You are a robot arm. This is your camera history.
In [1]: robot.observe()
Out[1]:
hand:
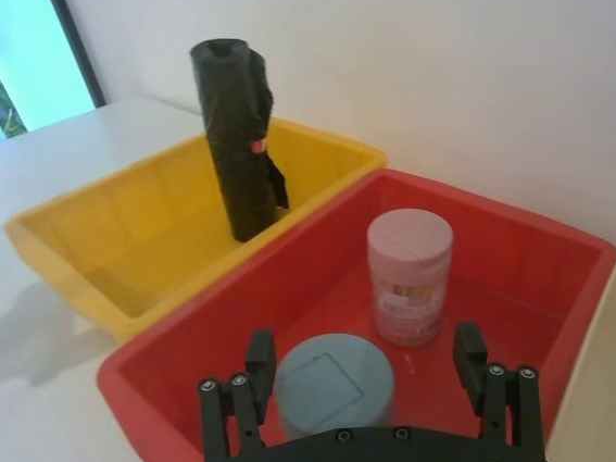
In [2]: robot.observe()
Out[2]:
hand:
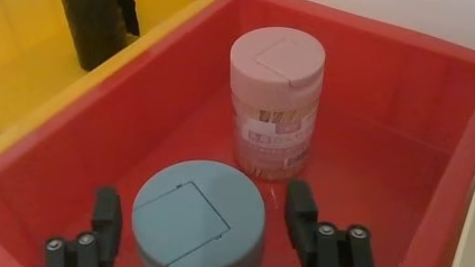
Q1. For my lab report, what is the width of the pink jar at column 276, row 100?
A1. 1.8 inches

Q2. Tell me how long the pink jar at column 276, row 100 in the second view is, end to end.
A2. 3.5 inches

